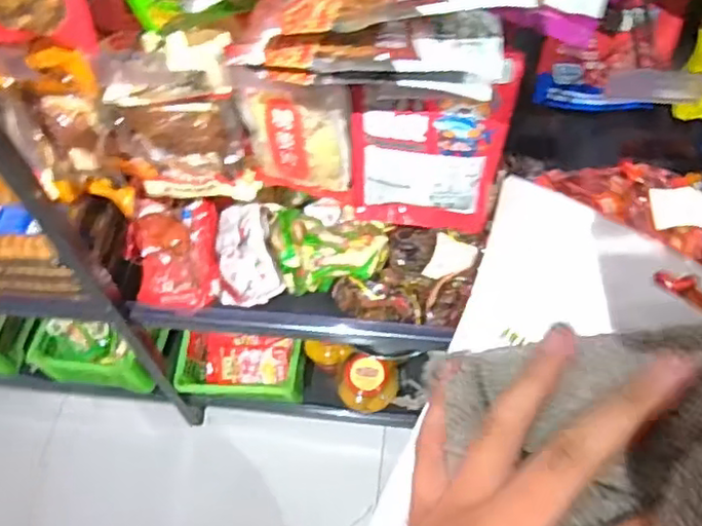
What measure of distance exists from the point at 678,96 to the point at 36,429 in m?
2.07

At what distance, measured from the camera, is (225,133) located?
901 mm

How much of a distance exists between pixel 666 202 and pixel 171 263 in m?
0.84

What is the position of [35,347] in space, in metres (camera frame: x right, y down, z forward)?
(-0.711, 0.191, 1.498)

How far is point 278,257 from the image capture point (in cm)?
113.0

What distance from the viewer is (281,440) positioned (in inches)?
64.69

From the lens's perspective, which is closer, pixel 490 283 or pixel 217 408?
pixel 490 283

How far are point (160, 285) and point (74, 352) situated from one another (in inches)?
16.61

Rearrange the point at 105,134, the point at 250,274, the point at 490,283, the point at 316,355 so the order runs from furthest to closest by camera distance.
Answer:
1. the point at 316,355
2. the point at 250,274
3. the point at 105,134
4. the point at 490,283

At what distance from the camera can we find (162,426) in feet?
5.30

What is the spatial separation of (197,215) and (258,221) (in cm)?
10.5

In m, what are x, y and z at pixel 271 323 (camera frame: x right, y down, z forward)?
(-0.144, 0.109, 1.205)

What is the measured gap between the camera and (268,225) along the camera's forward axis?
1177 millimetres

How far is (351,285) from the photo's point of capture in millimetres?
1099

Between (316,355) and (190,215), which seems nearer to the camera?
(190,215)

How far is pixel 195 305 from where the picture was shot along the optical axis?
1.17m

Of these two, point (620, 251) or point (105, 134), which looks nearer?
point (620, 251)

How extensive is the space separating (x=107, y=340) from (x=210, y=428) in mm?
339

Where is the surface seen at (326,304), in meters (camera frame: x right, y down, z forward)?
(-0.043, 0.073, 1.172)

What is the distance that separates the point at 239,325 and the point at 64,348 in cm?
53.4

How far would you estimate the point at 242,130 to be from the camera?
91.1 cm

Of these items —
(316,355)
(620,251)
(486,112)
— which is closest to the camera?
(620,251)

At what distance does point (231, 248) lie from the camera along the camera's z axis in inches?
44.97
